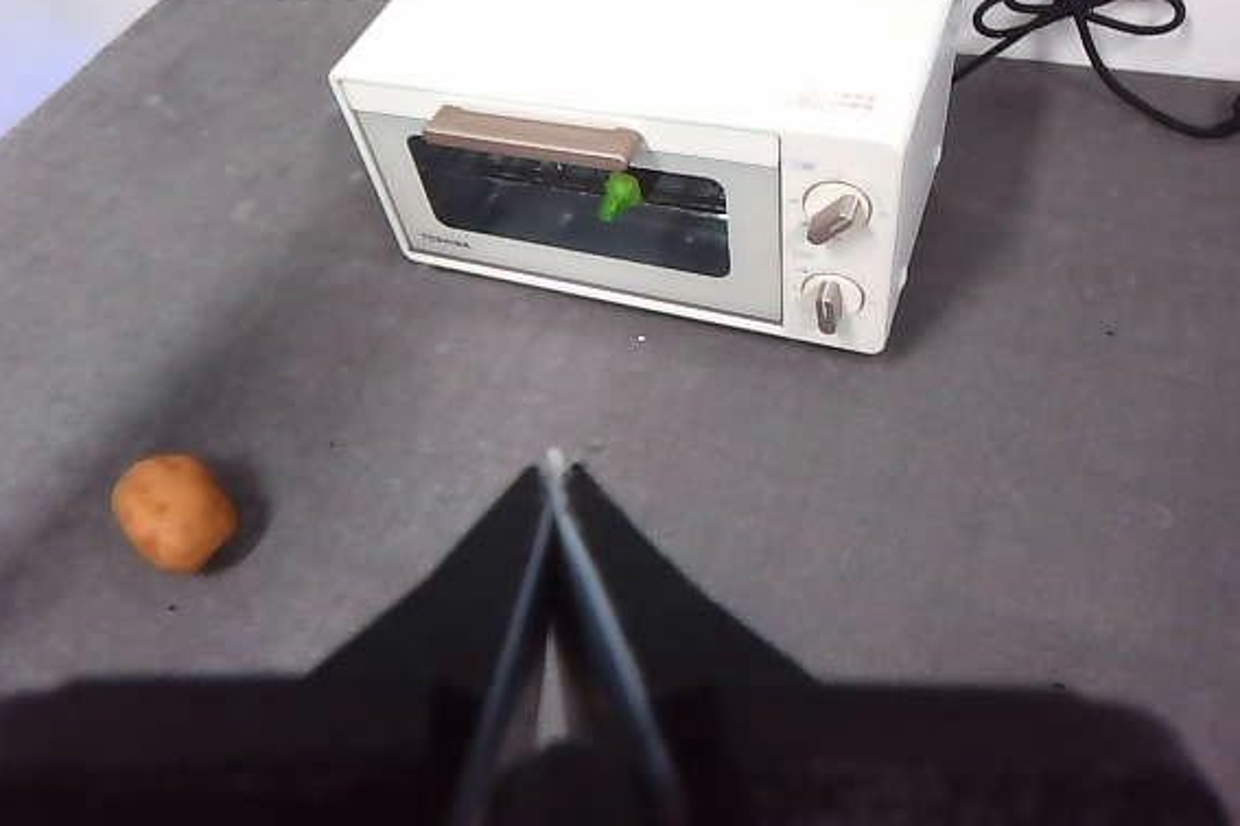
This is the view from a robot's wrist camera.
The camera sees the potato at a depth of 61.3 cm.
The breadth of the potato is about 8.3 cm.
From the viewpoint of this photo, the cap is 62.5 cm away.
